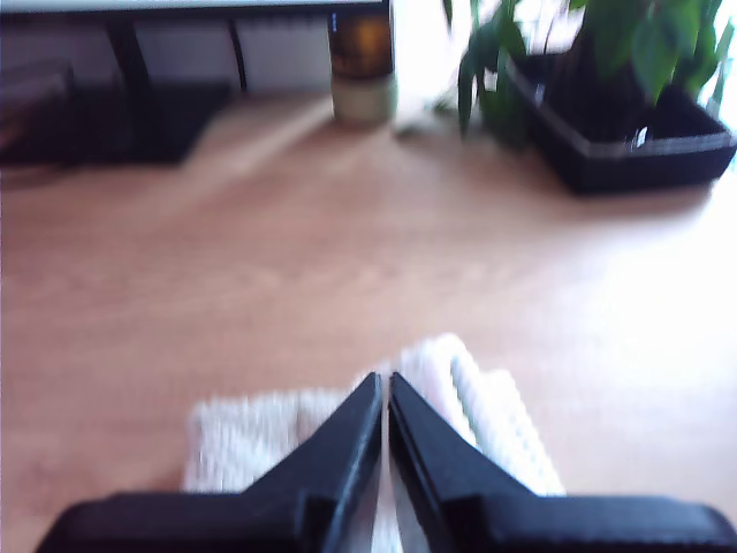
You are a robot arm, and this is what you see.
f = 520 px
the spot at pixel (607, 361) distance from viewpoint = 10.5 inches
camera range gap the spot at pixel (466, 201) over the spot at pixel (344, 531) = 12.0 inches
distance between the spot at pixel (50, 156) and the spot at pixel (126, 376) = 11.2 inches
